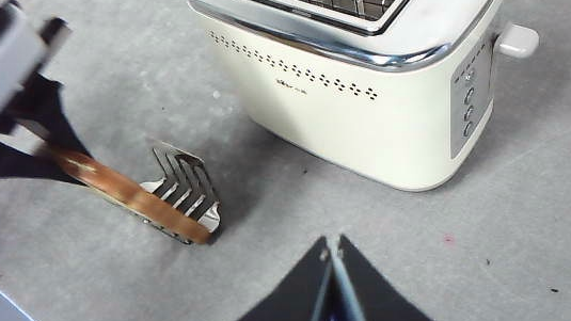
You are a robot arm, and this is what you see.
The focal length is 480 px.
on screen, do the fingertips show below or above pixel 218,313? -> Above
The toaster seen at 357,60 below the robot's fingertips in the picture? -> No
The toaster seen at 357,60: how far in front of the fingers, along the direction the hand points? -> 0.223 m
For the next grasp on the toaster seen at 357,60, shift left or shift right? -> Right
